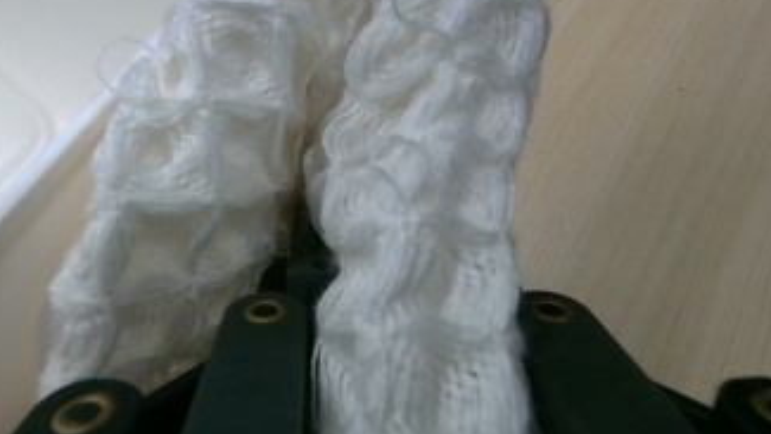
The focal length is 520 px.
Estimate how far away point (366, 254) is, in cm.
7.1
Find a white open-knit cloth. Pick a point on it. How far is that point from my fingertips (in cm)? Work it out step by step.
Where the fingertips would meet: at (378, 226), depth ≈ 11.4 cm
White open-knit cloth: at (354, 181), depth ≈ 7.5 cm
Forward = object depth - fingertip depth = 7.5 - 11.4 = -3.9 cm
Right of the fingertips ≈ -0.7 cm
Down from the fingertips ≈ -0.9 cm
Distance = sqrt(forward^2 + right^2 + down^2) = sqrt((-3.9)^2 + (-0.7)^2 + (-0.9)^2) = 4.1 cm
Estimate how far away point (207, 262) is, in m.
0.088
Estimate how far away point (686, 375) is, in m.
0.160
